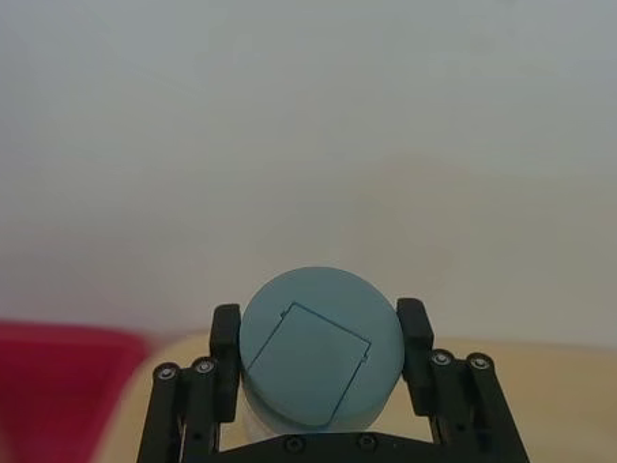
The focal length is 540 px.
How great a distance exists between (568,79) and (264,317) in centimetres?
18.4

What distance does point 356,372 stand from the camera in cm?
15.4

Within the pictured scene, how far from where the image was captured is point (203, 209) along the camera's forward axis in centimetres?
33.1

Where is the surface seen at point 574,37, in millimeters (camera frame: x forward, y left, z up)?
(232, -117, 85)

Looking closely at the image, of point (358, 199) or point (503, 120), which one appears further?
point (358, 199)

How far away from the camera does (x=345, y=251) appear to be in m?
0.34

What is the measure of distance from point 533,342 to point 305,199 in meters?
0.18

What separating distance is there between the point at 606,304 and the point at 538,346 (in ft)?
0.17

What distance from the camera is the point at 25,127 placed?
1.006 feet

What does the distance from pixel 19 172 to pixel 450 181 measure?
10.25 inches

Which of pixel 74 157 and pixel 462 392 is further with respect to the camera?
pixel 74 157

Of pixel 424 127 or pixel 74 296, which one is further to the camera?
pixel 74 296

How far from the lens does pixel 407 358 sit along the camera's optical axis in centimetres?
15.9

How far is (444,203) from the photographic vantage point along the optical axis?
30.4 centimetres

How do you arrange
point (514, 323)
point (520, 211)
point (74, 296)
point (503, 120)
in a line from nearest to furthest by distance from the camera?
point (503, 120), point (520, 211), point (514, 323), point (74, 296)

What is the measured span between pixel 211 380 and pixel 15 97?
237mm

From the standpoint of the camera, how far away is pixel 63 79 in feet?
0.94

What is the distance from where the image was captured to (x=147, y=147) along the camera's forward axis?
12.08 inches

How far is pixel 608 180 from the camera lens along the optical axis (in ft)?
0.91

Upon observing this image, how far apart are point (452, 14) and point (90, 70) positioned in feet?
0.61

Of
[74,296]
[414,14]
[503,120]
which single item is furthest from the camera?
[74,296]

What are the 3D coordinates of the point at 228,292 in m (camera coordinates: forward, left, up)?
(0.375, 0.056, -0.042)

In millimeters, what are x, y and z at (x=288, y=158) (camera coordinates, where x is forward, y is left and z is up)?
(300, 12, 41)
